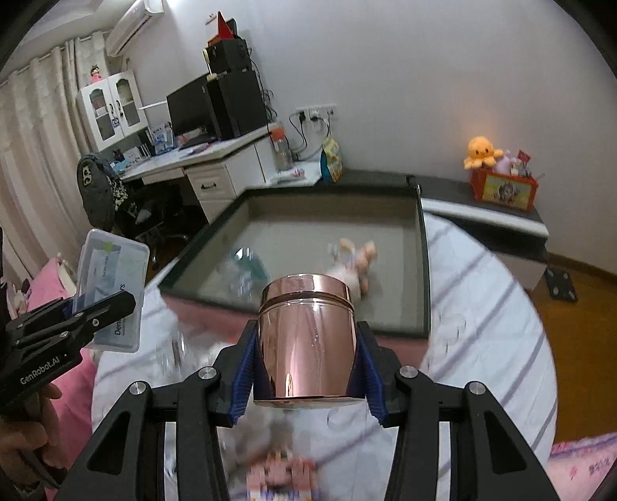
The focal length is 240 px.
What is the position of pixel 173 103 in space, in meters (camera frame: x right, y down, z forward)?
(-0.955, -1.074, 1.315)

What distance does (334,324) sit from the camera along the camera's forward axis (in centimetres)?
8.8

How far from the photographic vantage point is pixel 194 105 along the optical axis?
50.10 inches

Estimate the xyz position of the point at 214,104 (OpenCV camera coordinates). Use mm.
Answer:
(-482, -769, 1030)

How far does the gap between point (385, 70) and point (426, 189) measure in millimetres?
635

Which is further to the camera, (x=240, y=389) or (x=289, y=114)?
(x=289, y=114)

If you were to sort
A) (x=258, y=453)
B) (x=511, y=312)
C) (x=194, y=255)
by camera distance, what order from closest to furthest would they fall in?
1. (x=258, y=453)
2. (x=511, y=312)
3. (x=194, y=255)

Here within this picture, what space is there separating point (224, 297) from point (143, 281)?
0.13 meters

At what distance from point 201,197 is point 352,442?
1.32m

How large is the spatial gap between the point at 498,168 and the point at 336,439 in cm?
117.5

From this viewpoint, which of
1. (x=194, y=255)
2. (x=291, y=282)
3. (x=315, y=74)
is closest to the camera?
(x=291, y=282)

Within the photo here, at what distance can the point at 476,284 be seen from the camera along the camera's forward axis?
0.23 metres

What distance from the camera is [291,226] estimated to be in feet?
1.25

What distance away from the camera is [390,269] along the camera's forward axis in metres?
0.27

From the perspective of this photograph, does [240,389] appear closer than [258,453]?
Yes

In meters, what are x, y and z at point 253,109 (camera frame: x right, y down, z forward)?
(-0.299, -0.787, 1.167)

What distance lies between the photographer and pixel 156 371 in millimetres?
208

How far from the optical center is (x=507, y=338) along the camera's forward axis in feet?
0.55

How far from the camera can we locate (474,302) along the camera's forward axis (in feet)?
0.69

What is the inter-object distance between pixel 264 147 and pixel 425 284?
50.04 inches

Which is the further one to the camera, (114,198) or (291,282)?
(114,198)

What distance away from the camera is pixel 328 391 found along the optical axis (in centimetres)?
7.0

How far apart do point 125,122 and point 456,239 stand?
2553mm
